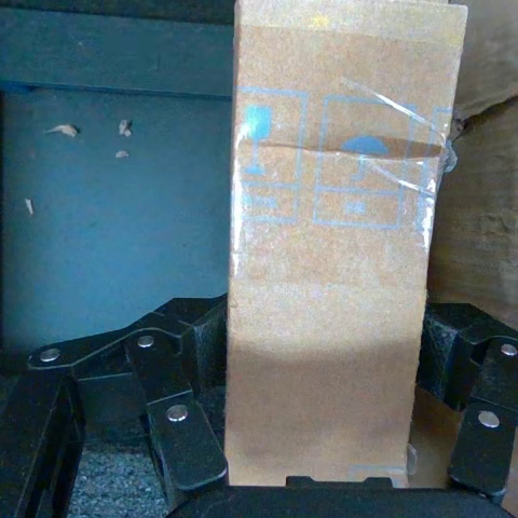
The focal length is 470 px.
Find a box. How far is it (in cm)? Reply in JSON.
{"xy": [335, 269], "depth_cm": 12.0}
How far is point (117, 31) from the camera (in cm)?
25.9
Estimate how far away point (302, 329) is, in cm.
12.2
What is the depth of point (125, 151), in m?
0.280
